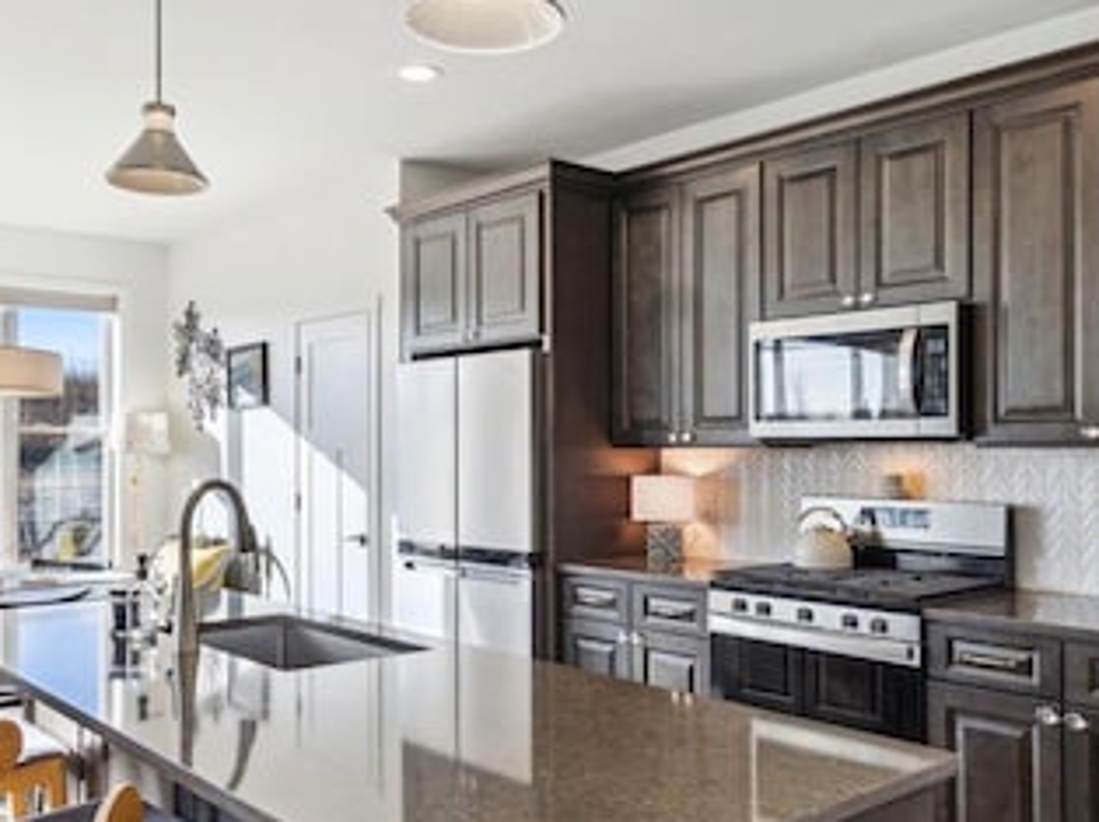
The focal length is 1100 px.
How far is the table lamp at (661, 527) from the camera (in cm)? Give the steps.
Edge pixels: (663, 473), (663, 571)
Real size ≈ 40.0 cm
Size in pixels = 571 - 473 = 98 px
Distance from the camera = focal length · real size / size in pixels = 1100 · 40.0 / 98 = 449.0 cm
